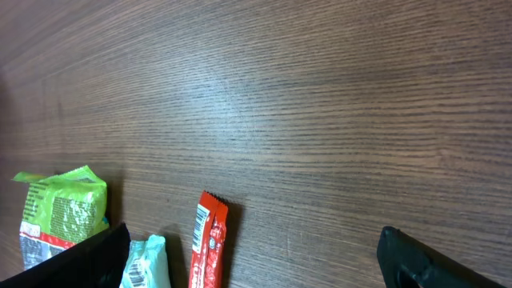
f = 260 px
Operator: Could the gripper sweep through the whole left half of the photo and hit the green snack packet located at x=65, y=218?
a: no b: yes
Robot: b
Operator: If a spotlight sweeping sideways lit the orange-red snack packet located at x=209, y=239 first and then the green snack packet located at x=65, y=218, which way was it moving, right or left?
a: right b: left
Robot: b
